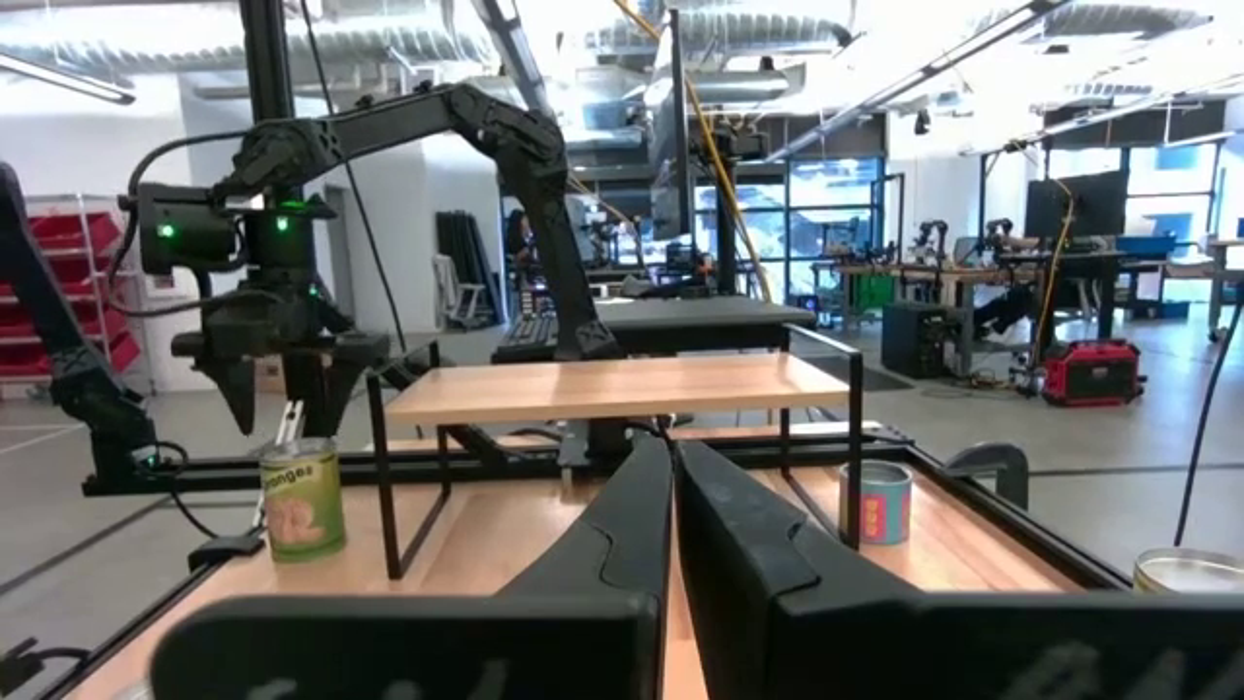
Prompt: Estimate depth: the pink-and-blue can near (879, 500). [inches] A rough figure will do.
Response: 22 inches

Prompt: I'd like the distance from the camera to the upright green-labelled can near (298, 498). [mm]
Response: 571 millimeters

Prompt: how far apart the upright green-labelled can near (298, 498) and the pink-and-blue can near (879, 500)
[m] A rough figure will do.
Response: 0.52 meters

